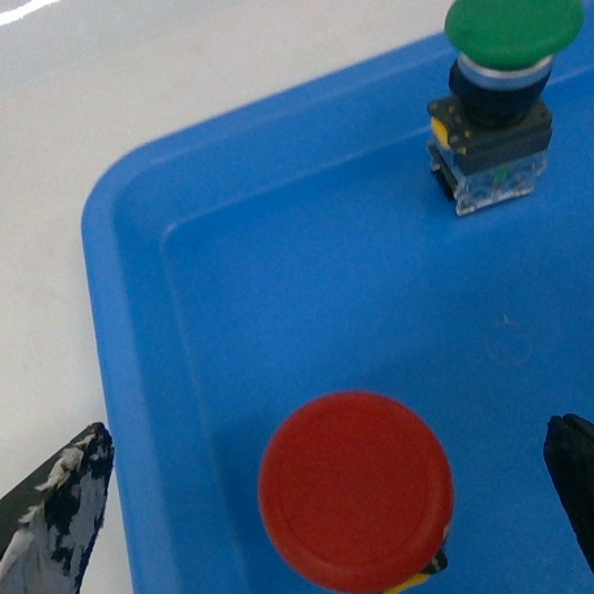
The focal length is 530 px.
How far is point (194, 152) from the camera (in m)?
0.219
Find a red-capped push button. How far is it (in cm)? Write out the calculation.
Pixel: (356, 492)
Edges: (314, 400), (400, 589)
Size in pixels = √((400 - 314)² + (589 - 400)²) = 208 px
True size ≈ 3.8 cm
Distance = focal length · true size / size in pixels = 530 · 3.8 / 208 = 9.7 cm
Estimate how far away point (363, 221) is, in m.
0.218
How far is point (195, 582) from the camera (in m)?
0.146
